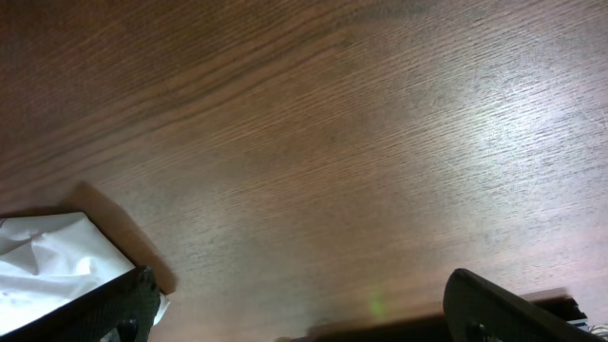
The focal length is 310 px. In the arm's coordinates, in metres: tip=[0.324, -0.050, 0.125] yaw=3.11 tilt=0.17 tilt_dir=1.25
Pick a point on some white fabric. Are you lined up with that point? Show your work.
White fabric: at (60, 257)
Where the gripper would land: (312, 110)
Gap right in the image ≈ -0.216 m
Gap up in the image ≈ -0.132 m
Image right, in the arm's axes = (cos(yaw), sin(yaw)) = (cos(3.11), sin(3.11)) = (-1.000, 0.032)
Image up, in the arm's axes = (-sin(yaw), cos(yaw)) = (-0.032, -1.000)
Move = gap right * image right + gap up * image up = -0.216 * (-1.000, 0.032) + (-0.132) * (-0.032, -1.000) = (0.220, 0.125) m
New position = tip + move = (0.324, -0.050) + (0.220, 0.125) = (0.544, 0.075) m
Distance to move = sqrt(0.220^2 + 0.125^2) = 0.253 m
Lined up (within 0.02 m)? 0.253 >= 0.02, so no
